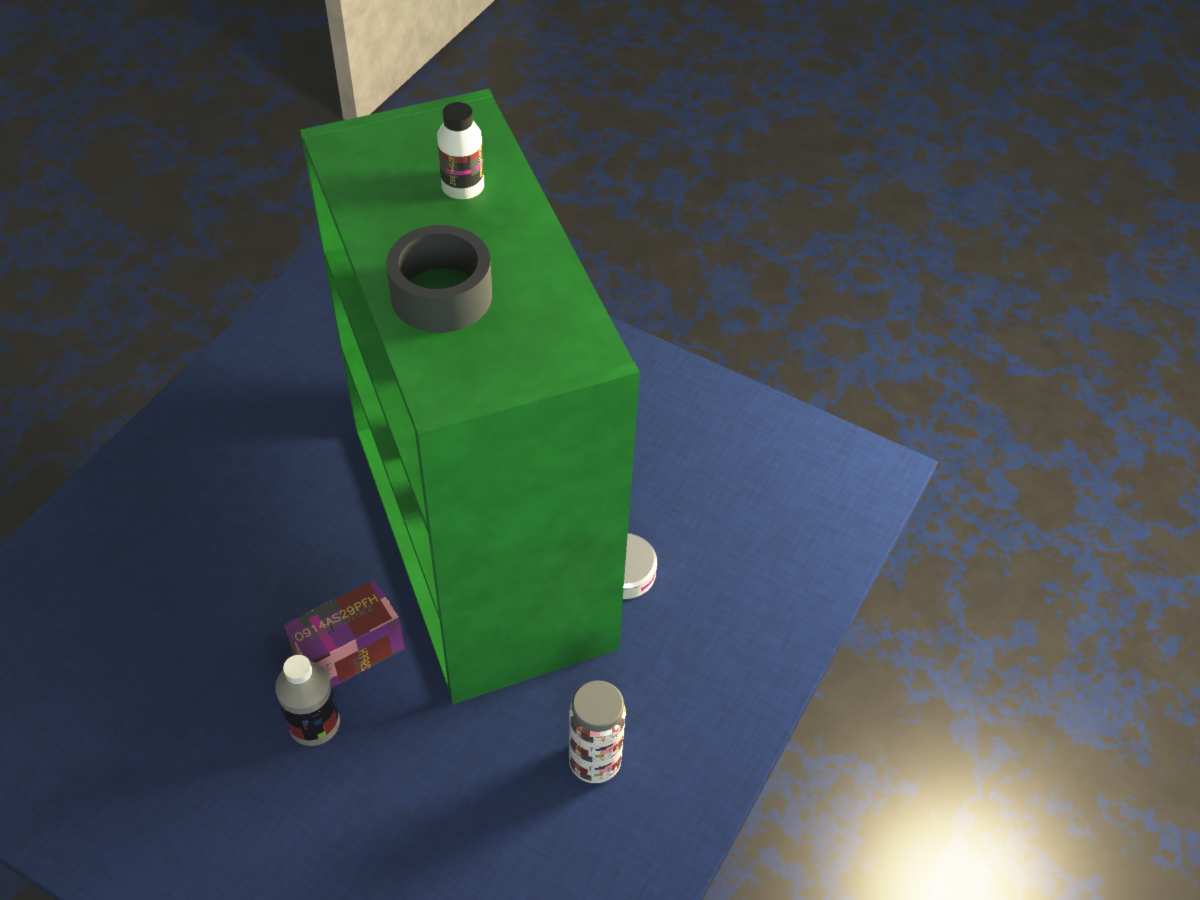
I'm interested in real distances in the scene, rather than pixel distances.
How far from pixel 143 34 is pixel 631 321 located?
1.597 metres

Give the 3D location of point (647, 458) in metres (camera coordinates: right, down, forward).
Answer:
(0.066, 0.012, 1.898)

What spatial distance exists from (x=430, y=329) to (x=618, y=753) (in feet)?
1.834

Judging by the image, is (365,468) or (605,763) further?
(365,468)

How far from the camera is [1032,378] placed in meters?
2.892

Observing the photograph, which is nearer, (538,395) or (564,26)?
(538,395)

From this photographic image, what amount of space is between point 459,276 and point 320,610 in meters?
0.503

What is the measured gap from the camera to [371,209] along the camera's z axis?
1421 millimetres

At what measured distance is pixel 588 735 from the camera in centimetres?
150.0

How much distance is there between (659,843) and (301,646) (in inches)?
18.82

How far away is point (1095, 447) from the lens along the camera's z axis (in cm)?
278.1

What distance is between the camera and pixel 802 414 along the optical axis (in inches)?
76.92

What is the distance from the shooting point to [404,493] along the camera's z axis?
63.85 inches

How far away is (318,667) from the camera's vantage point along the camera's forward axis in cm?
156.7

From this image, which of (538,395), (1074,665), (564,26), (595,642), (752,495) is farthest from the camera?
(564,26)

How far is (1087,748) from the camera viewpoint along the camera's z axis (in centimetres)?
237.0

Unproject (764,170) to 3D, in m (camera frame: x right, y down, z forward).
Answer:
(0.396, -0.673, 3.277)

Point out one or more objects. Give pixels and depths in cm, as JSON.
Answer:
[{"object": "bottle", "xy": [307, 701], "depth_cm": 154.4}, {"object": "box", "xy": [348, 633], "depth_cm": 162.6}]
